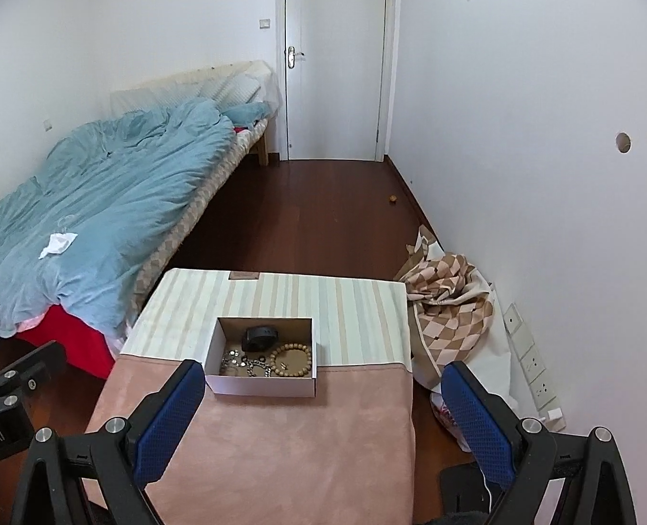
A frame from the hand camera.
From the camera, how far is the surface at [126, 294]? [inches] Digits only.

23

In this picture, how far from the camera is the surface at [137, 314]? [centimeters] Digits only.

64

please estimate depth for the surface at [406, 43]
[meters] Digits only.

1.64

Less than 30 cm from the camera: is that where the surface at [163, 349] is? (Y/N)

N.

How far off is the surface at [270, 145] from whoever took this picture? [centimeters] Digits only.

244

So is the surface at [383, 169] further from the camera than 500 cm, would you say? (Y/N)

N.

